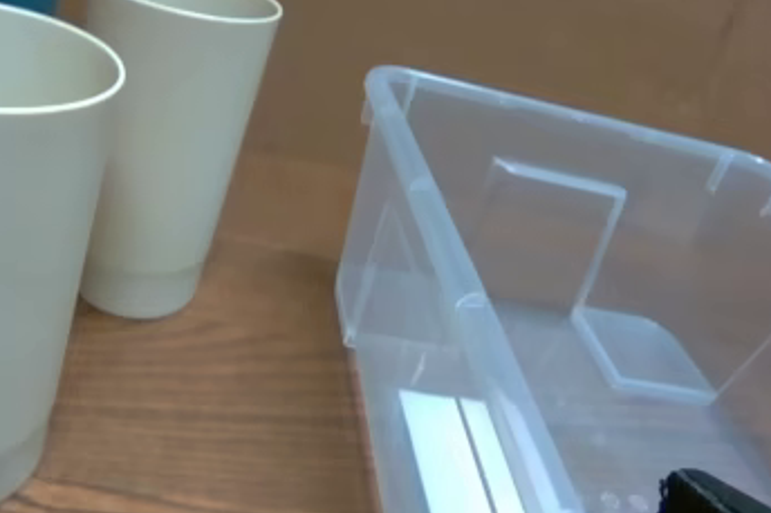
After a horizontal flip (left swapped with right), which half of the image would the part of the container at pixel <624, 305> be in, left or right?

left

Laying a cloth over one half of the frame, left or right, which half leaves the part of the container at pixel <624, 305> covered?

right

